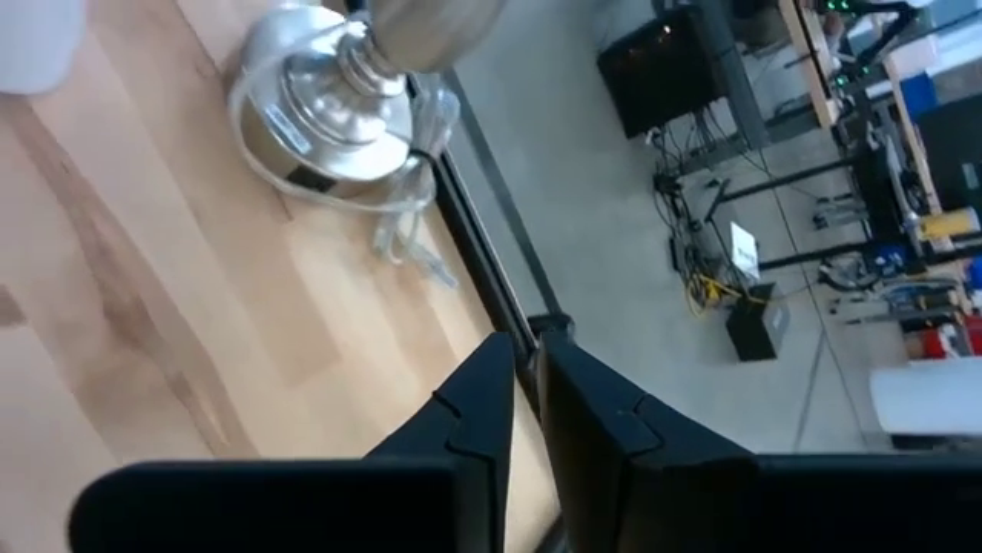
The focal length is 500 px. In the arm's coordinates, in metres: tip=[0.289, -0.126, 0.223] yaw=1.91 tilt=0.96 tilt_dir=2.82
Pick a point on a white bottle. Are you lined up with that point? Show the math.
White bottle: pixel (25, 29)
Where the gripper would land, going straight down: (225, 412)
Gap right in the image ≈ -0.127 m
Gap up in the image ≈ 0.180 m
Image right, in the arm's axes = (cos(yaw), sin(yaw)) = (cos(1.91), sin(1.91)) = (-0.333, 0.943)
Image up, in the arm's axes = (-sin(yaw), cos(yaw)) = (-0.943, -0.333)
Move = gap right * image right + gap up * image up = -0.127 * (-0.333, 0.943) + 0.180 * (-0.943, -0.333) = (-0.127, -0.180) m
Goal = tip + move = (0.289, -0.126) + (-0.127, -0.180) = (0.162, -0.306) m
Length of the move = sqrt((-0.127)^2 + (-0.180)^2) = 0.220 m
Lined up (within 0.02 m)? 0.220 >= 0.02, so no
